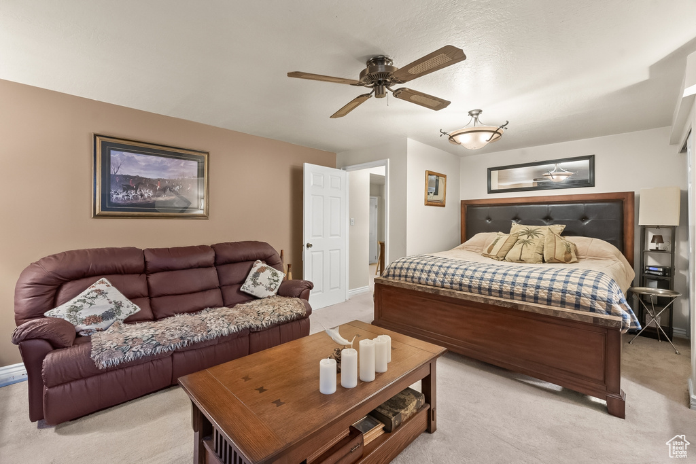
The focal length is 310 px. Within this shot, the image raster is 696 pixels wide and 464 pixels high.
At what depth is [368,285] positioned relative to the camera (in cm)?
571

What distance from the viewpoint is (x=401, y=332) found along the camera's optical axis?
126 inches

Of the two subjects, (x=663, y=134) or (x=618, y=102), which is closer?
(x=618, y=102)

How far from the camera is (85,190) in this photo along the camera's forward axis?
2834 millimetres

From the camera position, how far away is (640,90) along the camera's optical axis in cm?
254

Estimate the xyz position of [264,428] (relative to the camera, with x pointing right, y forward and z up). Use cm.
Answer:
(-32, 116, -74)

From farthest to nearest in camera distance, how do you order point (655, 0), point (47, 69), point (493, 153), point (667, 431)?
point (493, 153), point (47, 69), point (667, 431), point (655, 0)

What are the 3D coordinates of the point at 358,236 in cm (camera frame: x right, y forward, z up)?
(19, 547, -8)

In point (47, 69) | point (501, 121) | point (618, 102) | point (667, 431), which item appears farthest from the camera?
point (501, 121)

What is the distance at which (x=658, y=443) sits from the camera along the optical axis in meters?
1.71

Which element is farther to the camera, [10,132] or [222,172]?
[222,172]

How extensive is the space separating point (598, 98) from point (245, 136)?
3726mm

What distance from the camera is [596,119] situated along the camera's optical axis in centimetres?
325

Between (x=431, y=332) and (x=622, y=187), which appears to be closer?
(x=431, y=332)

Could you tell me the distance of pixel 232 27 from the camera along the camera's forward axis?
178 cm

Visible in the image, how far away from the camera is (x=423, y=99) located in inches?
86.6

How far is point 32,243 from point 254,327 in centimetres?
200

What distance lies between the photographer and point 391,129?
145 inches

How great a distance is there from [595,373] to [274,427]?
2163 mm

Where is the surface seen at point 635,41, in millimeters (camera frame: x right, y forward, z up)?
(1744, 1863, 1156)

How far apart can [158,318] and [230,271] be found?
79 centimetres

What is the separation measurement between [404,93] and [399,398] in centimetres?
192

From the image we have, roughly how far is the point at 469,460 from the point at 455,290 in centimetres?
141
